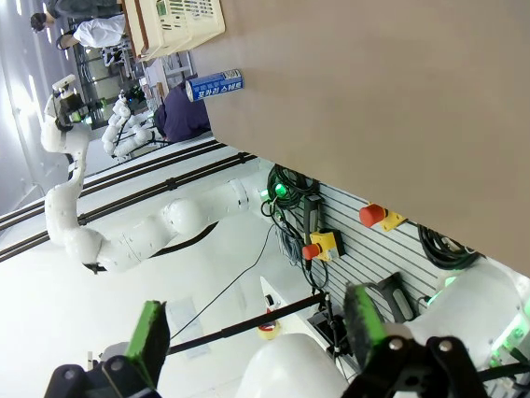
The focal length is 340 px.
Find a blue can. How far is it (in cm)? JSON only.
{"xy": [228, 80], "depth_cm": 76.9}
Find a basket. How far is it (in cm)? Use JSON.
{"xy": [174, 15], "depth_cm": 68.9}
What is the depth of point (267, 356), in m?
0.386
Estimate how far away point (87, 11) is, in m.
2.354
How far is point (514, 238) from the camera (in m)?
0.272
